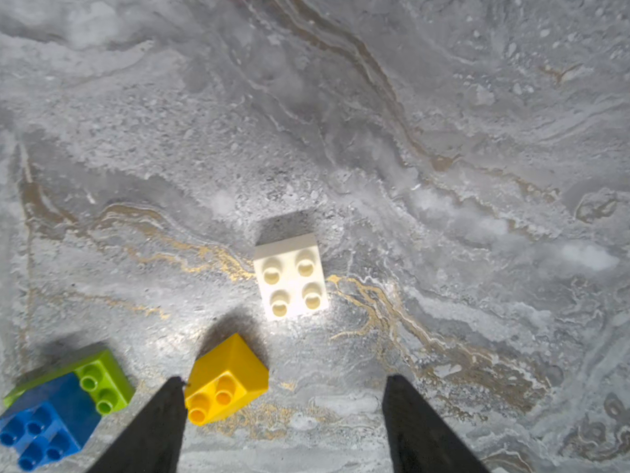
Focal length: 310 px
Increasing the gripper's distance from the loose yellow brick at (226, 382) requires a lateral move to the right.
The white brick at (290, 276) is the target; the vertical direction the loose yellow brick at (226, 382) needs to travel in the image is up.
